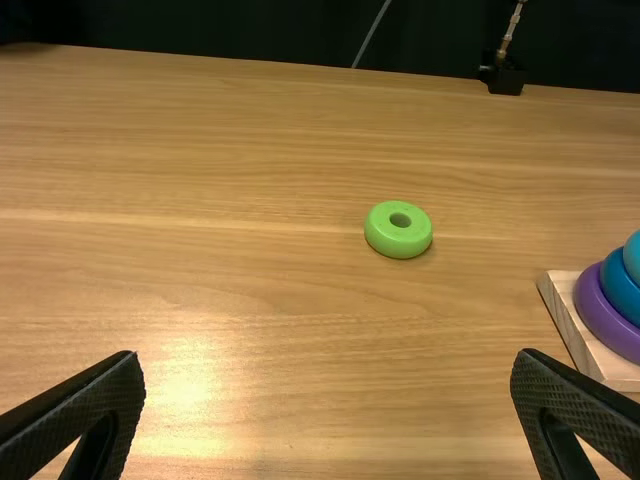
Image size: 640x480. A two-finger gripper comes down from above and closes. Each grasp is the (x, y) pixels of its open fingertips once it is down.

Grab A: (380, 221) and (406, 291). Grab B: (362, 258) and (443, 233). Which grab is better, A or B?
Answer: B

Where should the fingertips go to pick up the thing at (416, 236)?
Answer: [[351, 222], [443, 248]]

